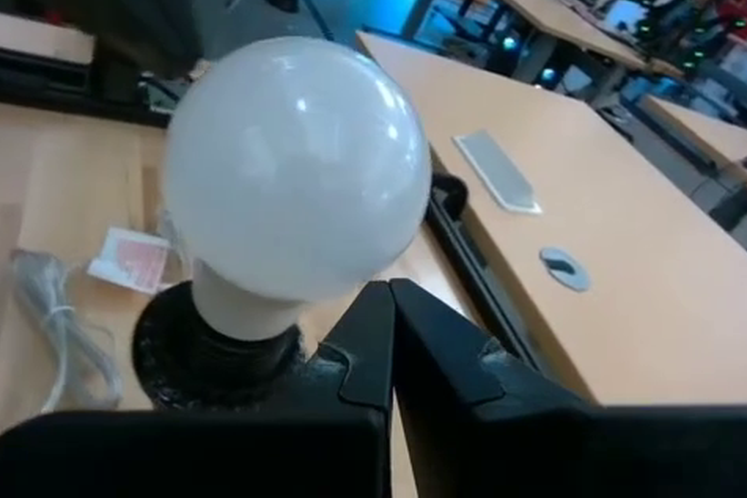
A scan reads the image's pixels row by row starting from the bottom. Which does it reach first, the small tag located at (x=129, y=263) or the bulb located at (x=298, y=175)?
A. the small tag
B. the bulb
A. the small tag
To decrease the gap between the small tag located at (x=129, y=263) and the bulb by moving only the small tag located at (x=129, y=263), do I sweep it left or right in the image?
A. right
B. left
A. right
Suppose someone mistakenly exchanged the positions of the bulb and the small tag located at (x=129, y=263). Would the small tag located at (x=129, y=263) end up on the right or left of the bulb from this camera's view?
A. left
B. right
B. right
